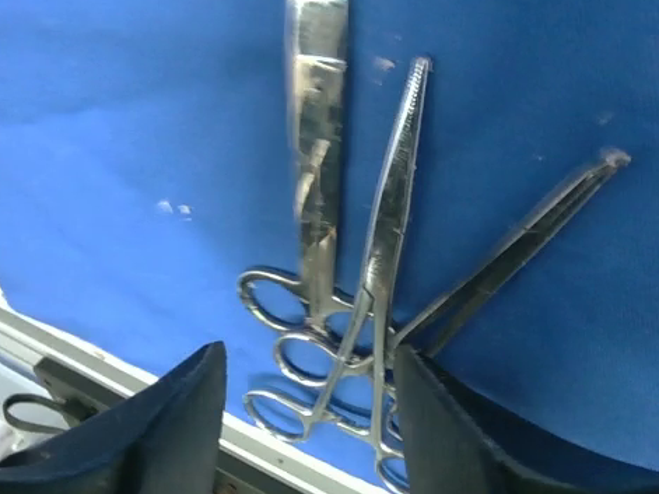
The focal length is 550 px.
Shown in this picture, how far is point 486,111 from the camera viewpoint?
0.323 feet

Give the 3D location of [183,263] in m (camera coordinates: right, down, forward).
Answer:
(-0.048, 0.006, 0.180)

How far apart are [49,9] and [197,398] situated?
0.10 m

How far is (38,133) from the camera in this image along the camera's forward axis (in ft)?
0.56

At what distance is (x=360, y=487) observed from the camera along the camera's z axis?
0.24m

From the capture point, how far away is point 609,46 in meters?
0.08

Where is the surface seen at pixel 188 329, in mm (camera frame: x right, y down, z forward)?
(-54, 32, 209)

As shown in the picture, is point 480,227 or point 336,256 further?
point 336,256

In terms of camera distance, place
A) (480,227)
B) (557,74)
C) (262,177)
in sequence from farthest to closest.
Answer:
1. (262,177)
2. (480,227)
3. (557,74)

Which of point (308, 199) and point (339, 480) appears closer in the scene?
point (308, 199)

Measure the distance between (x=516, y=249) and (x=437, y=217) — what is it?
0.02 meters

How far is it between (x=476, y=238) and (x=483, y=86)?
3.3 centimetres

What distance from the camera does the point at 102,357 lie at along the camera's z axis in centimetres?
29.1

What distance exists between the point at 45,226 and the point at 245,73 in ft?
0.44

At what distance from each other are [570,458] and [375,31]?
0.07 meters

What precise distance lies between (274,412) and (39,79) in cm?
14.2

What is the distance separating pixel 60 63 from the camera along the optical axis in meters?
0.14

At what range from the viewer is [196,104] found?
13.1cm

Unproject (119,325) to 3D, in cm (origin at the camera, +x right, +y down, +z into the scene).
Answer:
(-9.3, 3.5, 23.8)

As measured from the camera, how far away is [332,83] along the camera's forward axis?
0.11 m

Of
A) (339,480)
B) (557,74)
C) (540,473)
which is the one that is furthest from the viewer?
(339,480)

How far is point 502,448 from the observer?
0.08 meters
